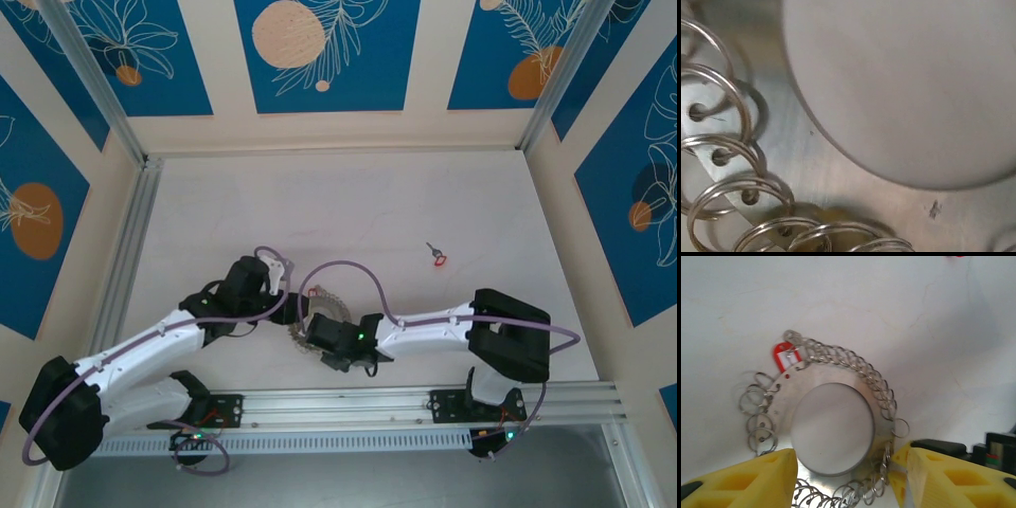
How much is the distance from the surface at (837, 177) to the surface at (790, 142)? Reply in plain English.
The actual distance between the surface at (837, 177) and the surface at (790, 142) is close to 15mm.
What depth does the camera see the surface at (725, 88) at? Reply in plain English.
Seen from the camera, the surface at (725, 88) lies at a depth of 86mm.
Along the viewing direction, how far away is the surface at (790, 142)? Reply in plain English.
Measured from the camera, the surface at (790, 142) is 93mm away.
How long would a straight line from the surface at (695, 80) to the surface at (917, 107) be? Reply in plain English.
Taking depth into account, the surface at (695, 80) and the surface at (917, 107) are 55mm apart.
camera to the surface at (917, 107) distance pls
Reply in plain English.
The surface at (917, 107) lies at roughly 101mm from the camera.
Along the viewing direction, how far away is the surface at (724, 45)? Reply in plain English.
The surface at (724, 45) has a depth from the camera of 88mm.
